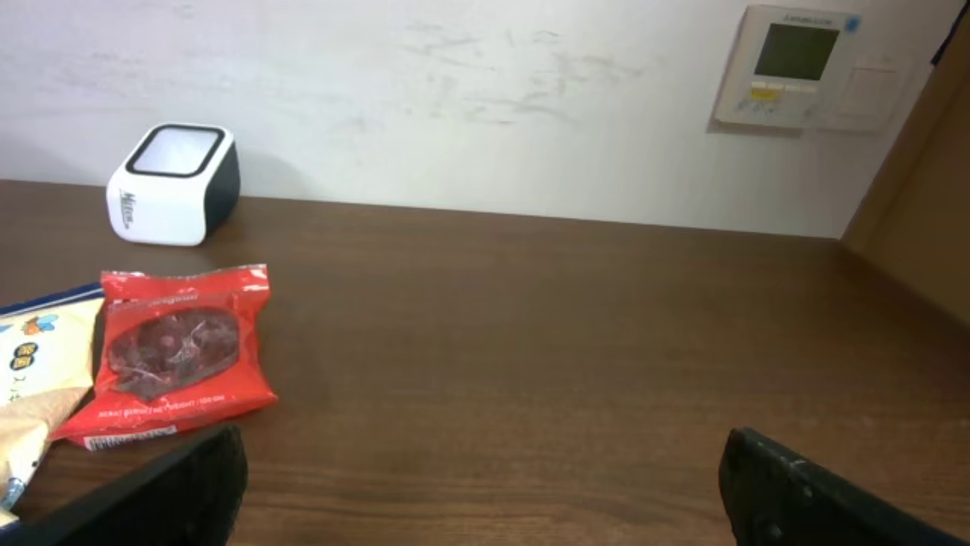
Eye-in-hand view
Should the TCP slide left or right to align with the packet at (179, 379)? Left
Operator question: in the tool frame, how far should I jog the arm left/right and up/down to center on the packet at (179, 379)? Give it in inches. Left 7.1in, then down 4.3in
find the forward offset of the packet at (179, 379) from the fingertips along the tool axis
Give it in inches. 6.5in
